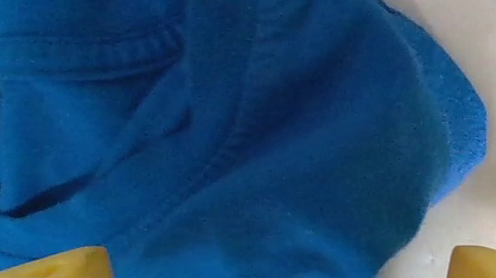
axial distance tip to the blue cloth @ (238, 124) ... 23 mm
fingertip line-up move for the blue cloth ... 9 mm left, then 20 mm up
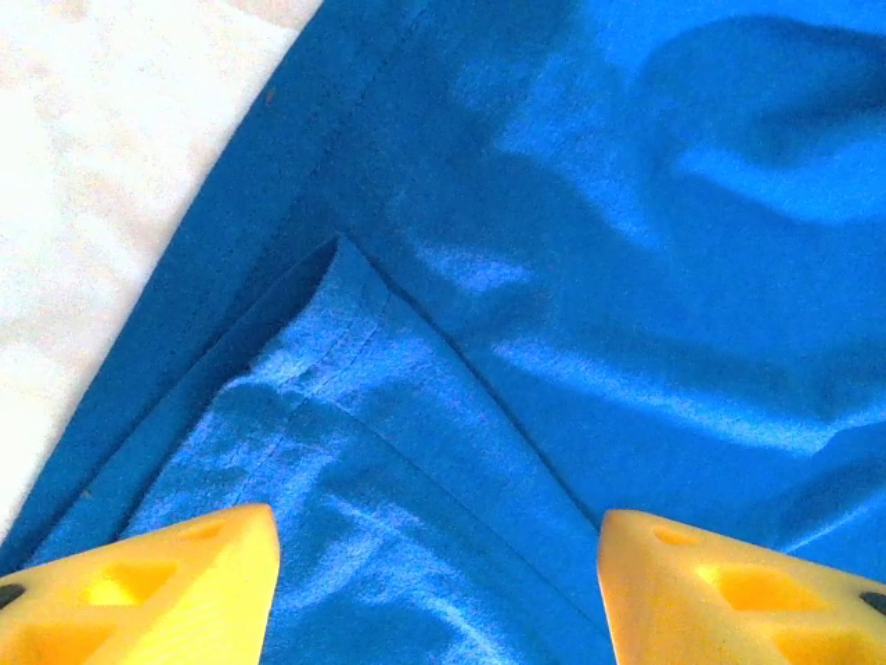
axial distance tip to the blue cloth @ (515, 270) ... 68 mm
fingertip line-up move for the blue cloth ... 20 mm right, then 24 mm up
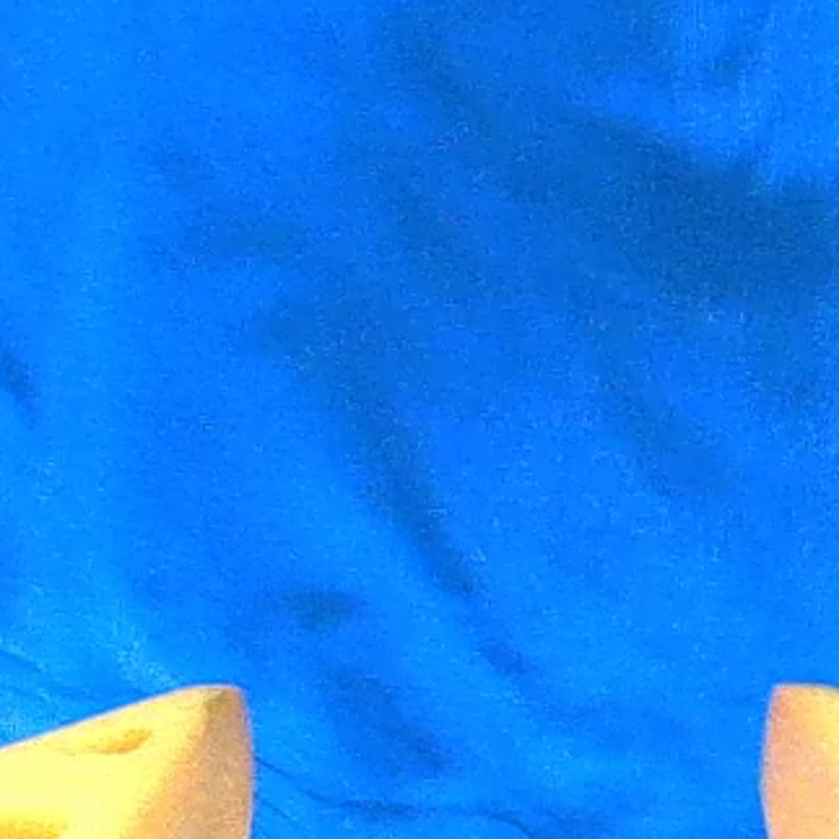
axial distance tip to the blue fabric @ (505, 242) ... 75 mm
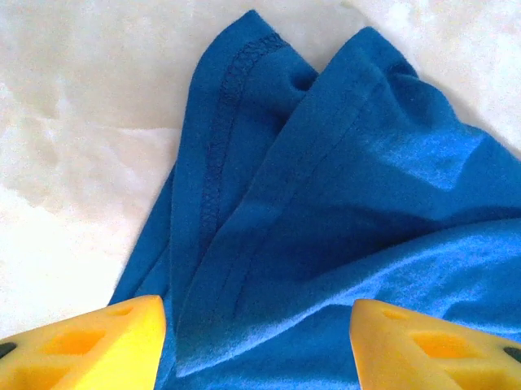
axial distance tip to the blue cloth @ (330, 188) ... 39 mm
